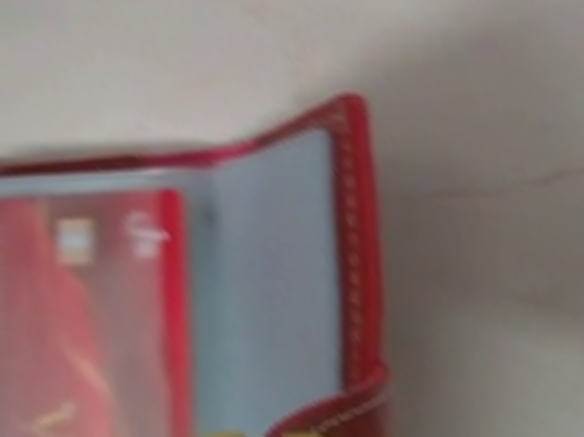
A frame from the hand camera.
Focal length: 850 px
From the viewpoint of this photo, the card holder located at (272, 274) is 7 in away.
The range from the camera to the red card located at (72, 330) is 8 in.
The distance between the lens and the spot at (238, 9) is 8 in.
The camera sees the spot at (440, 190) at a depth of 7 in.
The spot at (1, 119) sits 9 in from the camera.
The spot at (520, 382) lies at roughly 7 in from the camera.
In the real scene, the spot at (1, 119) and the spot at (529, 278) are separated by 6 in, point to point.
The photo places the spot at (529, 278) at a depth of 7 in.
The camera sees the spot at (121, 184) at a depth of 8 in.
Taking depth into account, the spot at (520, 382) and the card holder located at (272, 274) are 2 in apart.
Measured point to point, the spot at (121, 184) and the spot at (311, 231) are 2 in apart.
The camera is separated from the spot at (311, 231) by 7 in.
